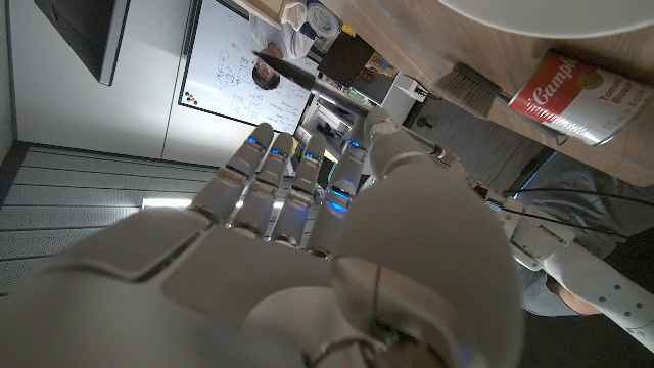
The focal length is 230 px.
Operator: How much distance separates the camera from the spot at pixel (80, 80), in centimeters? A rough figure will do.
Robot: roughly 168 cm
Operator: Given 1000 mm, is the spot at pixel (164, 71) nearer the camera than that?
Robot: no
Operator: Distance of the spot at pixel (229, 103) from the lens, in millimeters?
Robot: roughly 2075 mm
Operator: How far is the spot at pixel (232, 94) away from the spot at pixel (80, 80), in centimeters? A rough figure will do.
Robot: roughly 105 cm
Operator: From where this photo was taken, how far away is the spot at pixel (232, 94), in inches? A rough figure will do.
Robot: roughly 81 in
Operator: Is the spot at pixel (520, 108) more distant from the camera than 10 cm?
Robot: yes
